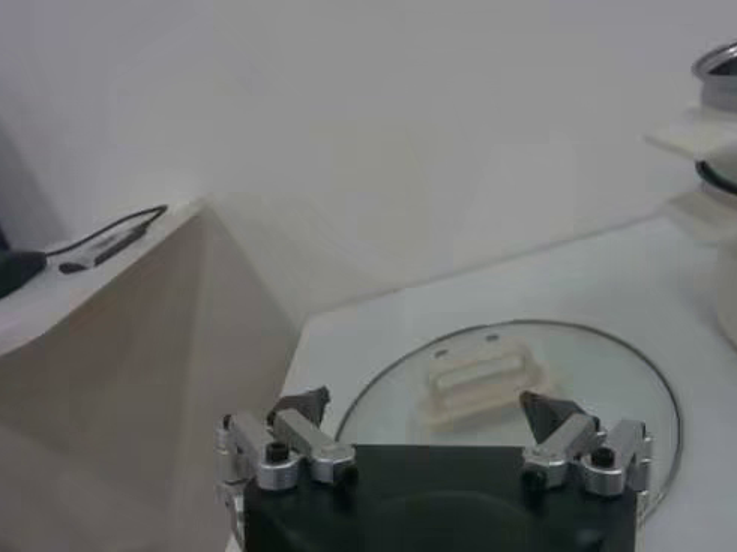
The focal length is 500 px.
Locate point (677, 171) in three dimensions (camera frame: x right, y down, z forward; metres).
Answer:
(0.392, -0.132, 0.593)

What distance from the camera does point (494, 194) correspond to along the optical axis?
0.626m

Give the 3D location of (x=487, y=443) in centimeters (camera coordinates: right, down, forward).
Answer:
(9.5, 13.2, 38.4)

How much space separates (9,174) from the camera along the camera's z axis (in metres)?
0.670

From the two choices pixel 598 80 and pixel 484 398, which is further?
pixel 598 80

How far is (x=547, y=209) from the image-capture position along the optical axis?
0.628m

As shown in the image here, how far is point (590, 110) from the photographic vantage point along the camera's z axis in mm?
574

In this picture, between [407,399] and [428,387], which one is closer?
[428,387]

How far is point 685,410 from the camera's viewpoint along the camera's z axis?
34.5 cm

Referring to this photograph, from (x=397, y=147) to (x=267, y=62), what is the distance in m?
0.180

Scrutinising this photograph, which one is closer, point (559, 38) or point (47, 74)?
point (559, 38)

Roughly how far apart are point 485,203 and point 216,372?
0.474m

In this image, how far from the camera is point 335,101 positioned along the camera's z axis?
1.962ft

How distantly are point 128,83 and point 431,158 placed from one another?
374mm

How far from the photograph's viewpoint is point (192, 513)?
0.902 meters

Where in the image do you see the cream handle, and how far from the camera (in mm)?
(478, 378), 382 mm

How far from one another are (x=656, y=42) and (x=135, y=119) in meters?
0.625

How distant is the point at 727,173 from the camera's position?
31.2cm
